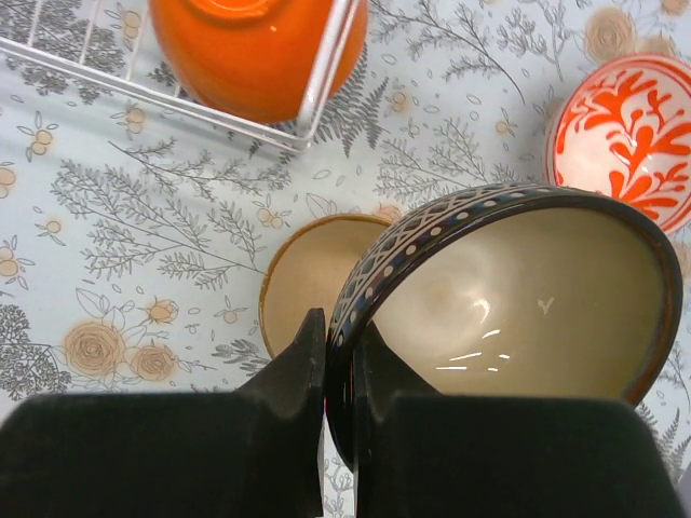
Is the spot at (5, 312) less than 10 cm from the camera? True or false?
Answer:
False
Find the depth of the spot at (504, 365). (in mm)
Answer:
167 mm
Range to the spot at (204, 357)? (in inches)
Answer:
12.1 in
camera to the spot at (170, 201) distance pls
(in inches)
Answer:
11.4 in
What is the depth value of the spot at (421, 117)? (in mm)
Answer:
299 mm
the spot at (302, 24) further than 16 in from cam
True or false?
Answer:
False
